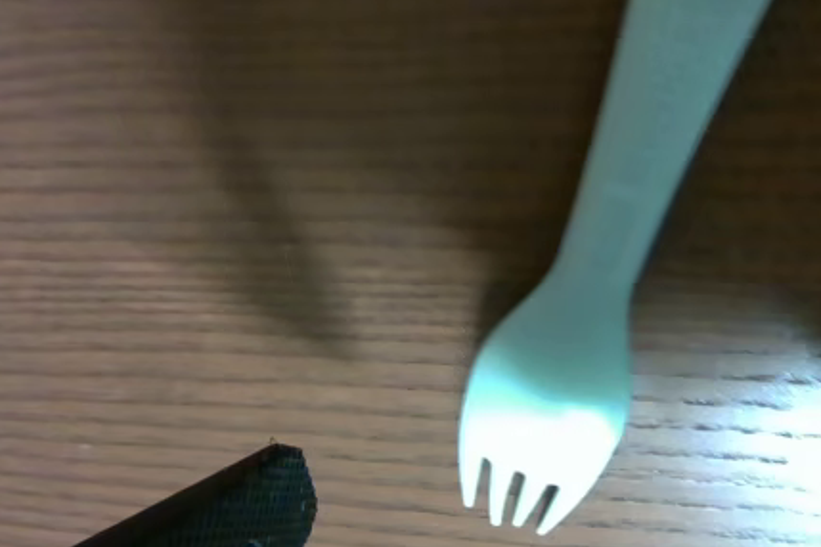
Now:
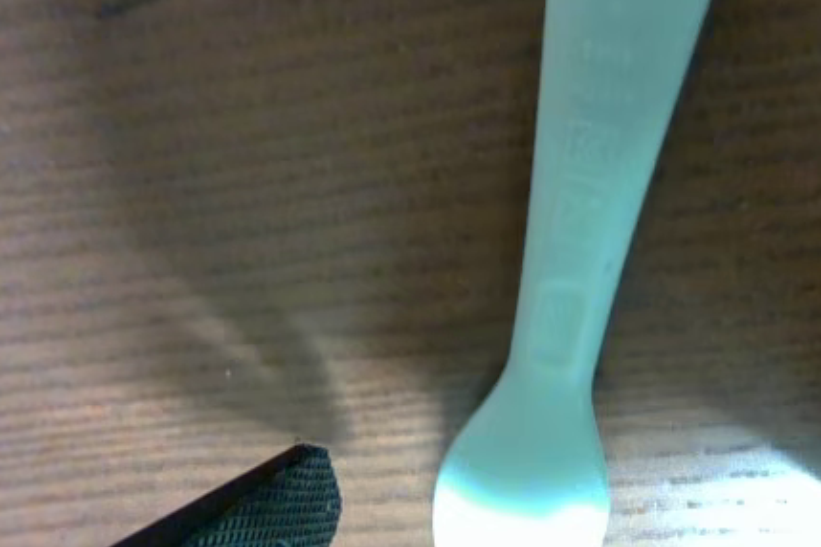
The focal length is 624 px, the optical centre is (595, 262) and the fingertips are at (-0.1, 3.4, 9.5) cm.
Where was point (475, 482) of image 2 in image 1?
[504, 380]
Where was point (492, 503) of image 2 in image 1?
[519, 401]
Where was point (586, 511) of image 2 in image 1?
[603, 421]
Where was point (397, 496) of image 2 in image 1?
[428, 385]
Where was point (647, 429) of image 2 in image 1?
[676, 347]
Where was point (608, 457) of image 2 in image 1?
[635, 371]
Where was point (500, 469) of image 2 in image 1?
[531, 369]
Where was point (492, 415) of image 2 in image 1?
[529, 317]
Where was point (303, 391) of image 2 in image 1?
[351, 274]
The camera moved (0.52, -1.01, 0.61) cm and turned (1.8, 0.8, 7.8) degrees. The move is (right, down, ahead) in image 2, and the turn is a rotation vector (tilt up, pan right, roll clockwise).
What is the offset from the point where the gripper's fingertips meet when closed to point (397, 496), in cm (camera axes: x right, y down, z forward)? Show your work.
Match in image 1: (428, 385)
Lens distortion: small
Without the rotation = (428, 385) rotated by (-1.8, -0.8, -7.8) degrees = (437, 428)
Disparity in y = 428 - 496 = -68 px
Pixels from centre = 428 - 262 = 166 px
Depth = (focal length × move down - pixels from centre × move ahead) / disparity = (624 × (-1.01) - 166 × 0.61) / (-68) = (-630.24 - 101.26) / (-68) = -731.5 / (-68) = 10.8 cm
Right of the camera = (x - centre x) × depth / focal length = (397 - 595) × 10.8 / 624 = -3.4 cm
Down from the camera = (y - centre y) × depth / focal length = (496 - 262) × 10.8 / 624 = 4.1 cm
From the fingertips = (right, down, depth) - fingertips = (-3.4, 4.1, 10.8) - (-0.1, 3.4, 9.5) = (-3.3, 0.7, 1.3) cm
Is that point where the fingertips would close? maybe
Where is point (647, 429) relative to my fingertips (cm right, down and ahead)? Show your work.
Match in image 1: (676, 347)
Lens distortion: small
Without the rotation = (676, 347) rotated by (-1.8, -0.8, -7.8) degrees = (680, 356)
Disparity in y = 356 - 429 = -73 px
Pixels from centre = 356 - 262 = 94 px
Depth = (focal length × move down - pixels from centre × move ahead) / disparity = (624 × (-1.01) - 94 × 0.61) / (-73) = (-630.24 - 57.34) / (-73) = -687.58 / (-73) = 9.4 cm
Right of the camera = (x - centre x) × depth / focal length = (647 - 595) × 9.4 / 624 = 0.8 cm
Down from the camera = (y - centre y) × depth / focal length = (429 - 262) × 9.4 / 624 = 2.5 cm
From the fingertips = (right, down, depth) - fingertips = (0.8, 2.5, 9.4) - (-0.1, 3.4, 9.5) = (0.9, -0.9, -0.1) cm
Is that point where the fingertips would close? yes
